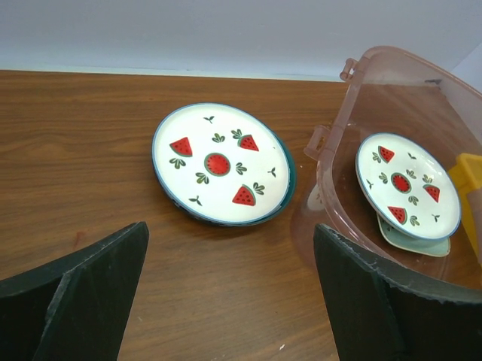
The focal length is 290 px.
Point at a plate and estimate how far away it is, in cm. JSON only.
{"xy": [405, 184], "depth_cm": 50.6}
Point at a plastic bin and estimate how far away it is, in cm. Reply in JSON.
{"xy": [401, 94], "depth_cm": 53.5}
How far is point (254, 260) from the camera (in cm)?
40.4
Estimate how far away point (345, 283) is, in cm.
10.3
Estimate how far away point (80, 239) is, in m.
0.357
